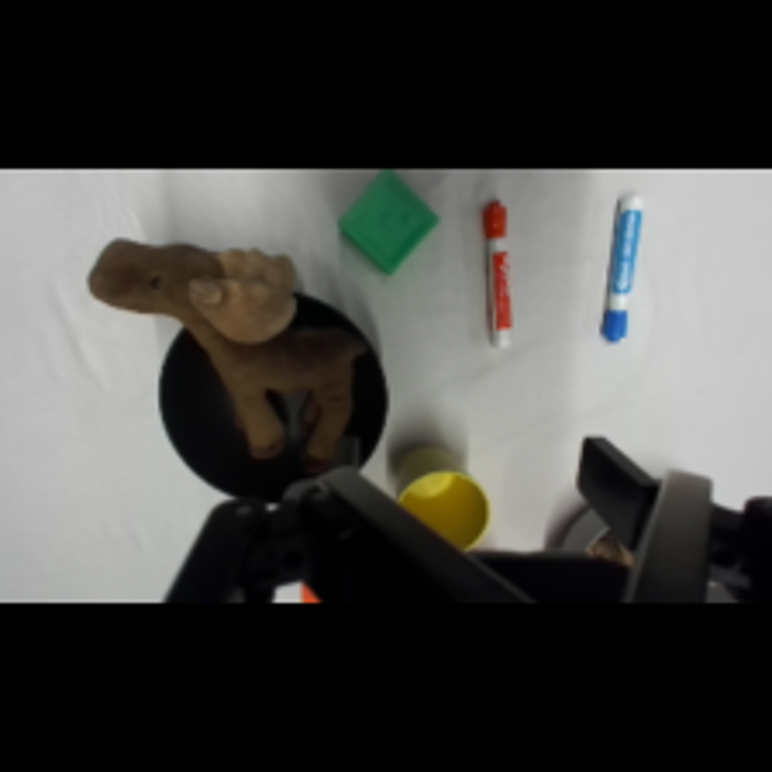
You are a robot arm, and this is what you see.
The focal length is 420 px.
distance from camera to the green block, in millimetres? Answer: 317 millimeters.
I'm curious how wide the green block is. Use millimetres. Answer: 53 millimeters.
Say the depth of the blue pen. Use millimetres. Answer: 371 millimeters.
